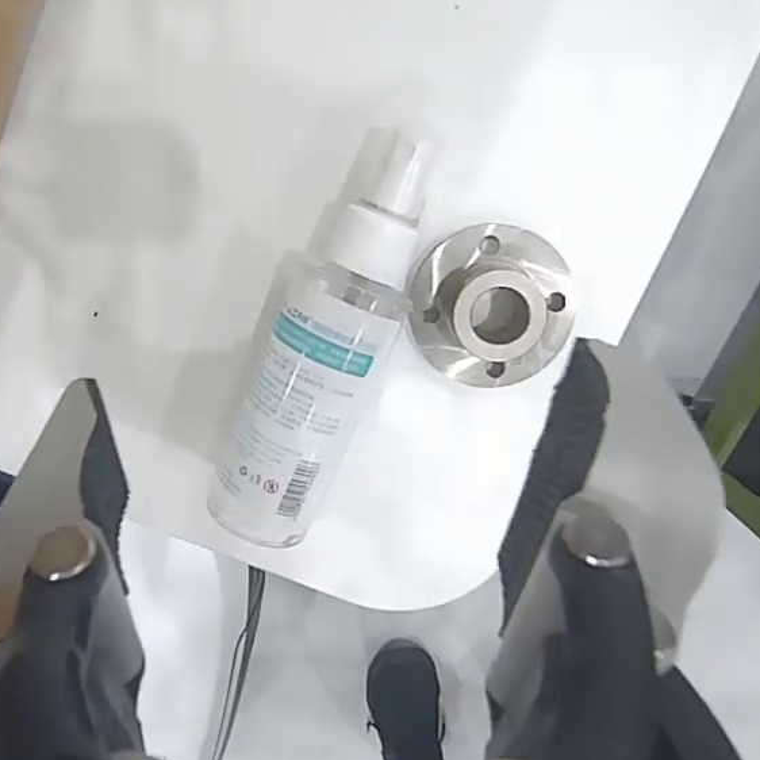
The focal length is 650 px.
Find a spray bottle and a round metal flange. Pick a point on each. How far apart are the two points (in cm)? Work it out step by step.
Spray bottle: at (337, 307), depth ≈ 20.1 cm
Round metal flange: at (494, 298), depth ≈ 22.4 cm
Difference in the image plane ≈ 5.5 cm
Depth difference = 22.4 - 20.1 = 2.3 cm
Total distance = sqrt(difference in the image plane^2 + depth difference^2) = sqrt(5.5^2 + 2.3^2) = 6.0 cm
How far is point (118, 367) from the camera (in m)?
0.247
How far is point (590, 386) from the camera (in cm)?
10.7
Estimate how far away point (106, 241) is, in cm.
23.5
